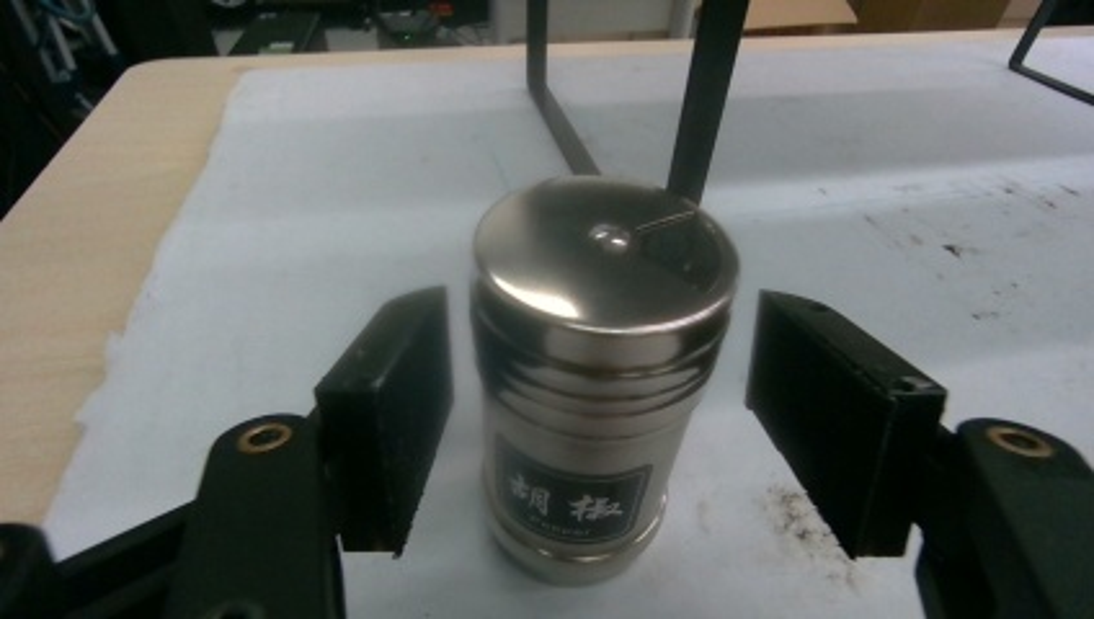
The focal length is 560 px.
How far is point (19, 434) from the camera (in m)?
0.163
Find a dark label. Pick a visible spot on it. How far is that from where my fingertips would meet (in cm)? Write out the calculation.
Where the fingertips would meet: at (595, 347), depth ≈ 11.4 cm
Dark label: at (576, 509), depth ≈ 10.0 cm
Ahead = object depth − fingertip depth = 10.0 − 11.4 = -1.4 cm
Right of the fingertips ≈ -0.4 cm
Down from the fingertips ≈ 2.8 cm
Straight-line distance = √(ahead² + right² + down²) = √((-1.4)² + (-0.4)² + 2.8²) = 3.2 cm
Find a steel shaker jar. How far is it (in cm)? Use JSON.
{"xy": [602, 295], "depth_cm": 7.5}
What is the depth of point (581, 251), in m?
0.082
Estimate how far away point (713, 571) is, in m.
0.128
